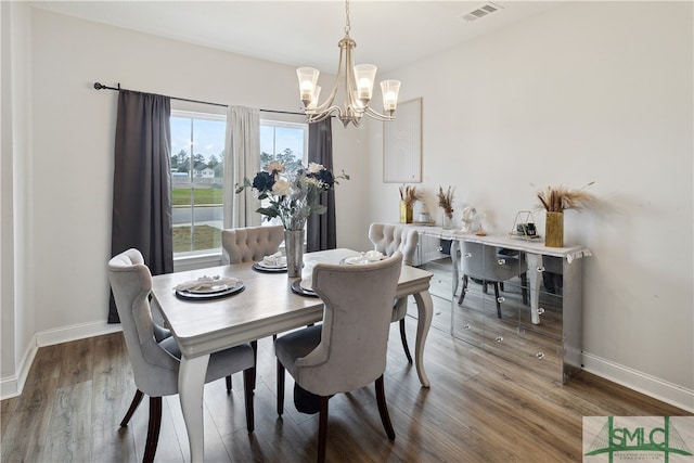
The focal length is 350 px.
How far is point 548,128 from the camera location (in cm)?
285

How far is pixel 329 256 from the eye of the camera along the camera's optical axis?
116 inches

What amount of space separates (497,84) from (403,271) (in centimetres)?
203

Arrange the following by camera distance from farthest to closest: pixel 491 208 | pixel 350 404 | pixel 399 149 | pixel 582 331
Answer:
1. pixel 399 149
2. pixel 491 208
3. pixel 582 331
4. pixel 350 404

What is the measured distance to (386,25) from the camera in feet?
10.2

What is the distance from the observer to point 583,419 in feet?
6.93

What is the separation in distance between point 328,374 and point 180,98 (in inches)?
122

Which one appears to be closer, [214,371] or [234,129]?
[214,371]

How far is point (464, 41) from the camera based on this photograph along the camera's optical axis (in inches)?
136

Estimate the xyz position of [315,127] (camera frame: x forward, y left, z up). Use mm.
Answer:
(4320, 390, 1269)

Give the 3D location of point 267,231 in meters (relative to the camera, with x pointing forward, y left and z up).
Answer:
(3.14, 0.71, 0.00)

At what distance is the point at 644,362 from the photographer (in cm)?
241

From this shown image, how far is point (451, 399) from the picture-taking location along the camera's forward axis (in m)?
2.30

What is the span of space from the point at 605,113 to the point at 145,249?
3.93m

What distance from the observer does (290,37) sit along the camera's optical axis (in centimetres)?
339

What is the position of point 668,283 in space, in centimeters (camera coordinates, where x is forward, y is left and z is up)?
(229, -208, -34)

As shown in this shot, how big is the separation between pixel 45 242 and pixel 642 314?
4.64m

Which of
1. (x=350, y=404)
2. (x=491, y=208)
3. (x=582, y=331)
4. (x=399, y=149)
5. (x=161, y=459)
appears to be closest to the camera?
(x=161, y=459)

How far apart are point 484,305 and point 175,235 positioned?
10.2ft

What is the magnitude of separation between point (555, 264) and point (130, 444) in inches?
113

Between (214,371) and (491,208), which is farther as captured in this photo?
(491,208)

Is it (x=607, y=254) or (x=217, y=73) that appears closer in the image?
(x=607, y=254)

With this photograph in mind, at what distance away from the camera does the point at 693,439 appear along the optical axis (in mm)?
1959
